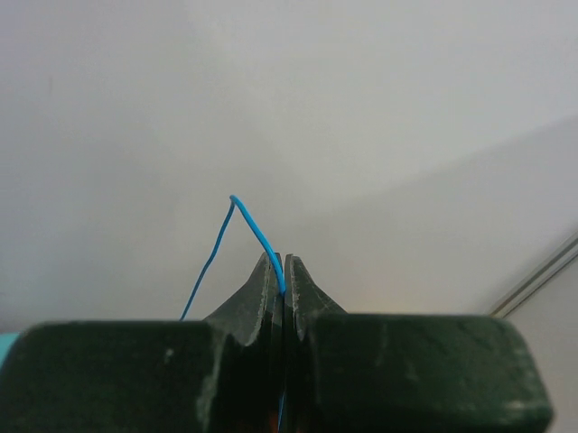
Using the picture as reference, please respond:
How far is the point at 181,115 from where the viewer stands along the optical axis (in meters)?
0.426

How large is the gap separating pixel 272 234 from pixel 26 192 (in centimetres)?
33.8

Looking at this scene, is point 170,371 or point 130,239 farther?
point 130,239

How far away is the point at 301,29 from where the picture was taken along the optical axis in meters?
0.390

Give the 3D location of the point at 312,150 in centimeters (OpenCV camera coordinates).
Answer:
(3.1, -9.4, 48.9)

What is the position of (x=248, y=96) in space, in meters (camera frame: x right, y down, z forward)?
(-0.049, -0.147, 0.426)

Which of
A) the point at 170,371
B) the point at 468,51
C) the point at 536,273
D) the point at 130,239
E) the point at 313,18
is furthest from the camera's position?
the point at 536,273

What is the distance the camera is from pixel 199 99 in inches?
16.45

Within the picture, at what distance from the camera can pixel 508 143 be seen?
1.784 ft

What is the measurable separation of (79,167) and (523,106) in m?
0.613

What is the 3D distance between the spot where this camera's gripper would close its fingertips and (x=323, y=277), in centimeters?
52.7

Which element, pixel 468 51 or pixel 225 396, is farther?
pixel 468 51

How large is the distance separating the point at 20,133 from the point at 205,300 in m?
0.378

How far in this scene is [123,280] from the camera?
576 millimetres

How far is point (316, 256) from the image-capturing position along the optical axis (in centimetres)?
62.5

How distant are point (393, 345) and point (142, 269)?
0.593 m

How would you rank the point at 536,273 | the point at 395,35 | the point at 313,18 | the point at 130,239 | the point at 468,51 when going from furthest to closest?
1. the point at 536,273
2. the point at 130,239
3. the point at 468,51
4. the point at 395,35
5. the point at 313,18

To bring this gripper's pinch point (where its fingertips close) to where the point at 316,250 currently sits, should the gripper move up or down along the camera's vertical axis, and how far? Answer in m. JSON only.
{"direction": "down", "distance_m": 0.037}

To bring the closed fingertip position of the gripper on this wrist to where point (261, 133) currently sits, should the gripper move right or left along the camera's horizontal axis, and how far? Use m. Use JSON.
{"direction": "left", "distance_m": 0.033}

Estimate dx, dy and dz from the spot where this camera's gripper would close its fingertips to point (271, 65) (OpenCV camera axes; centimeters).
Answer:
(-1.8, -19.5, 25.9)

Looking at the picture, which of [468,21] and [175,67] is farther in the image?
[468,21]

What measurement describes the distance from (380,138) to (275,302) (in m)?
0.448

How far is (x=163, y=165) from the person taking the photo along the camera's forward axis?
0.462 m

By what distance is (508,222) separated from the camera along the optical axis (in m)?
0.661

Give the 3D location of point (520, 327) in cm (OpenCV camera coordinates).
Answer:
(52.2, 24.6, 79.3)

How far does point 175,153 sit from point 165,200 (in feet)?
0.251

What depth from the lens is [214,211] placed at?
0.524 meters
